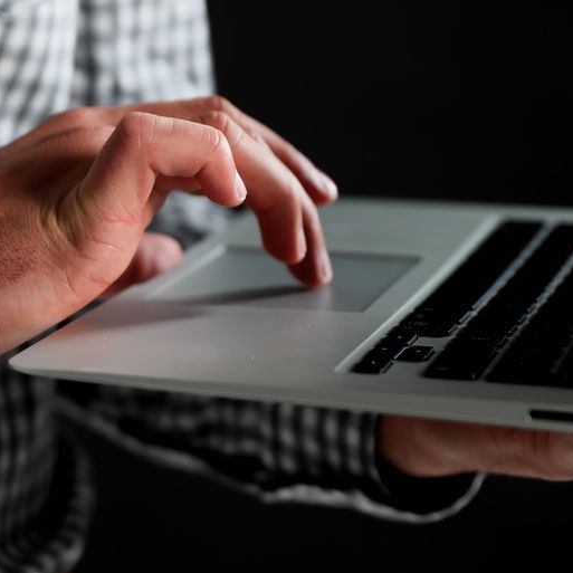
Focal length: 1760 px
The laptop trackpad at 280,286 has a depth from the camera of 565 millimeters.
